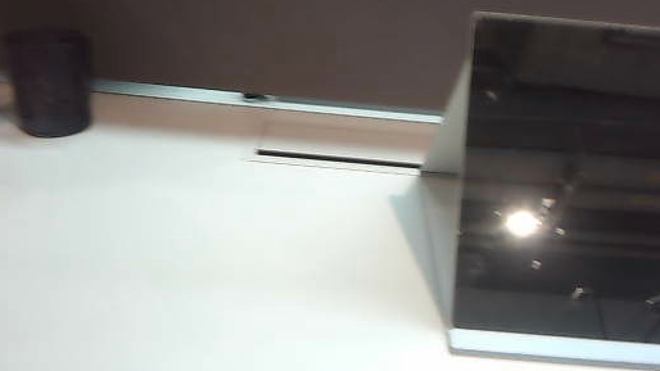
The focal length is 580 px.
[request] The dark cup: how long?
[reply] 0.111 m
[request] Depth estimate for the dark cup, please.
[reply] 0.578 m
